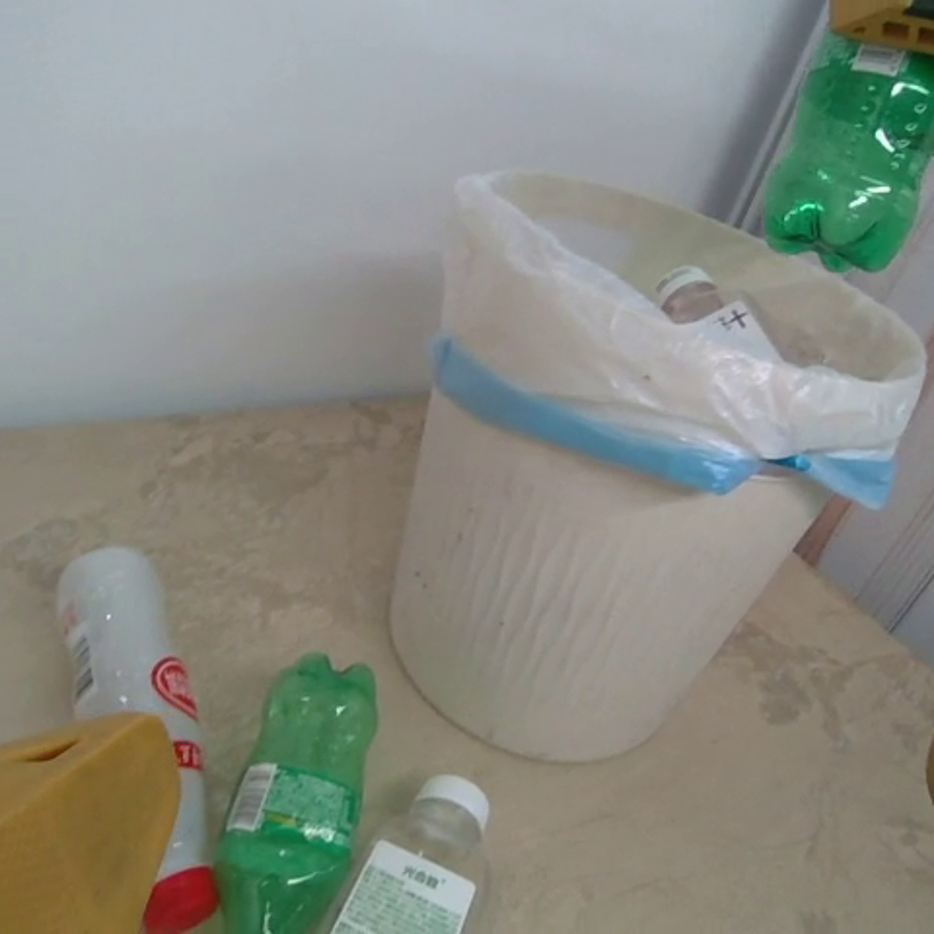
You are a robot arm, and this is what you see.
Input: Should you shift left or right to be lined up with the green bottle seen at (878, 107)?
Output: Right.
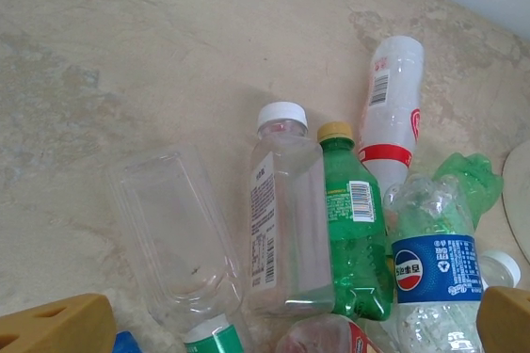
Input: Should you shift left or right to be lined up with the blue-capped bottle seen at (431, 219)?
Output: Right.
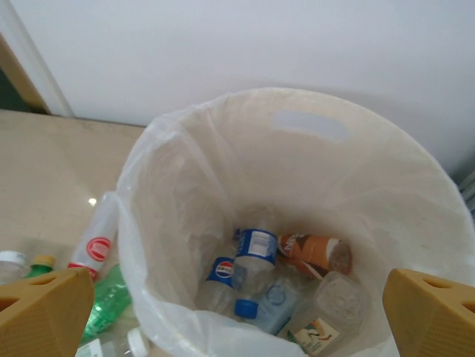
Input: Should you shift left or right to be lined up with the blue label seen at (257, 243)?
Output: Right.
